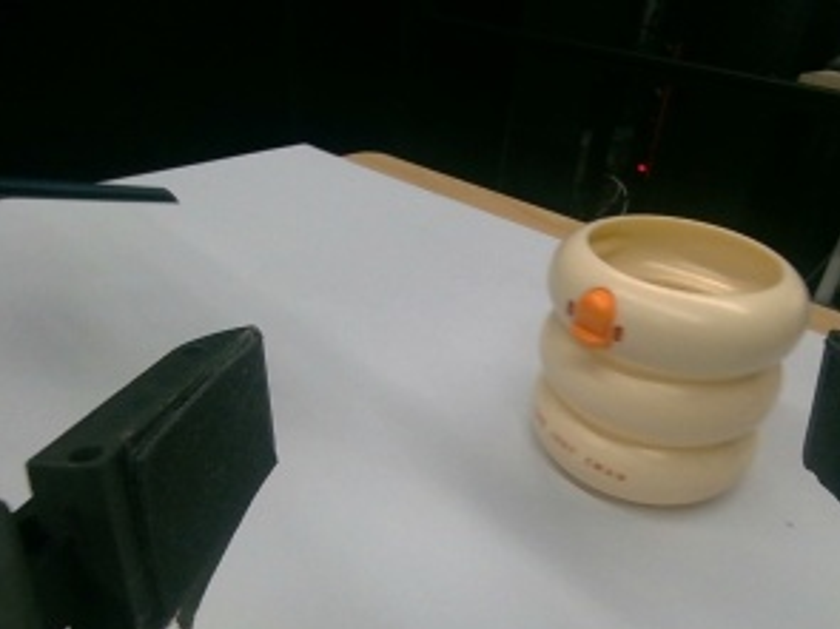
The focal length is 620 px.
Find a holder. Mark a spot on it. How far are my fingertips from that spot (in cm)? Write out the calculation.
Where the fingertips would meet: pixel (537, 377), depth ≈ 11.2 cm
Holder: pixel (662, 354), depth ≈ 21.8 cm
Forward = object depth − fingertip depth = 21.8 − 11.2 = 10.6 cm
Right of the fingertips ≈ 5.2 cm
Down from the fingertips ≈ -0.2 cm
Total distance = √(forward² + right² + down²) = √(10.6² + 5.2² + (-0.2)²) = 11.8 cm
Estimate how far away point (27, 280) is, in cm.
38.2
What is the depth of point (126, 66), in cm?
114.5
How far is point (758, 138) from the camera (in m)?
1.562
